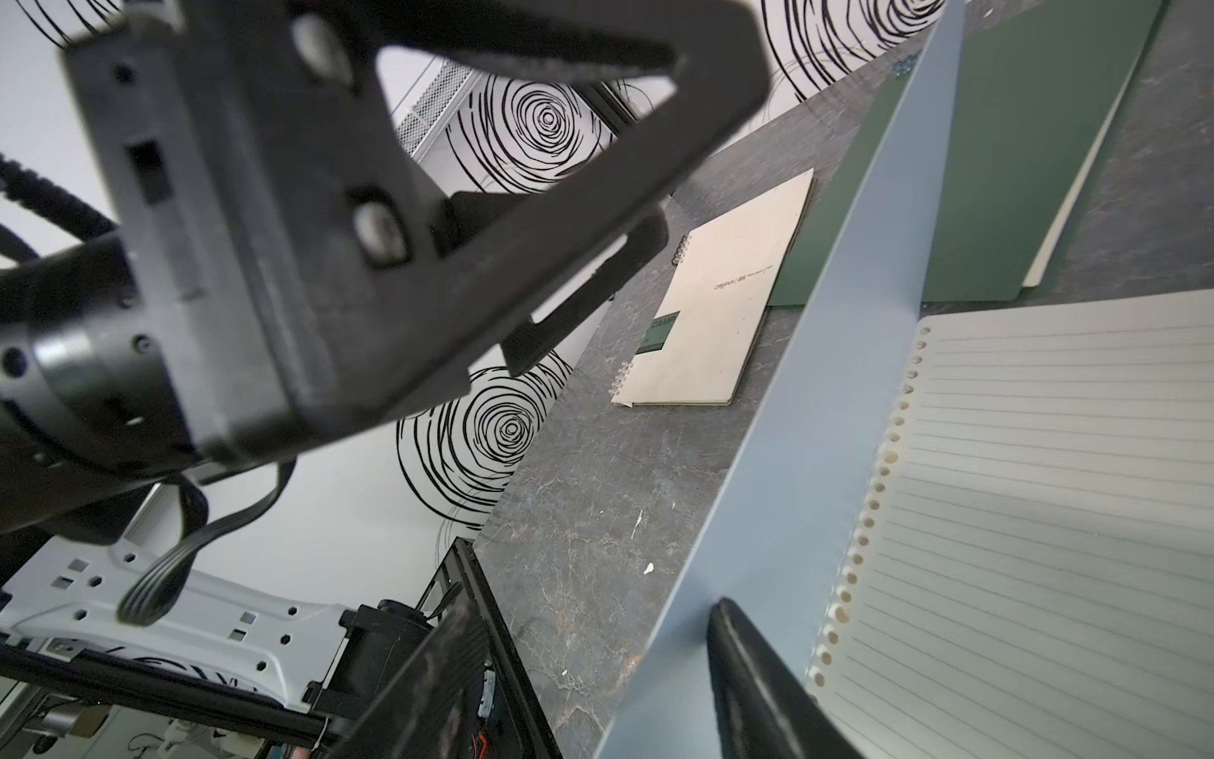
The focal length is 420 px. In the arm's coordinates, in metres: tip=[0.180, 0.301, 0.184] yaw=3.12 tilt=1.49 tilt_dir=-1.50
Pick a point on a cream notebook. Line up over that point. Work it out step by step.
Cream notebook: pixel (1018, 634)
Where the gripper would land: below the image
Offset right in the image ≈ 0.058 m
Offset up in the image ≈ 0.038 m
Image right, in the arm's axes = (cos(yaw), sin(yaw)) = (cos(3.12), sin(3.12)) = (-1.000, 0.022)
Image up, in the arm's axes = (-sin(yaw), cos(yaw)) = (-0.022, -1.000)
Move = offset right × image right + offset up × image up = 0.058 × (-1.000, 0.022) + 0.038 × (-0.022, -1.000) = (-0.059, -0.037) m
New position = tip + move = (0.180, 0.301) + (-0.059, -0.037) = (0.121, 0.264) m
Distance to move = √((-0.059)² + (-0.037)²) = 0.070 m
Lined up to begin with (within 0.02 m)? 0.070 ≥ 0.02, so no
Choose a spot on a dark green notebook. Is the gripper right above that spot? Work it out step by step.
Dark green notebook: pixel (1047, 67)
Where the gripper would land: below the image
Offset right in the image ≈ 0.285 m
Offset up in the image ≈ 0.305 m
Image right, in the arm's axes = (cos(yaw), sin(yaw)) = (cos(3.12), sin(3.12)) = (-1.000, 0.022)
Image up, in the arm's axes = (-sin(yaw), cos(yaw)) = (-0.022, -1.000)
Move = offset right × image right + offset up × image up = 0.285 × (-1.000, 0.022) + 0.305 × (-0.022, -1.000) = (-0.292, -0.299) m
New position = tip + move = (0.180, 0.301) + (-0.292, -0.299) = (-0.112, 0.002) m
Distance to move = √((-0.292)² + (-0.299)²) = 0.418 m
Lined up (within 0.02 m)? 0.418 ≥ 0.02, so no
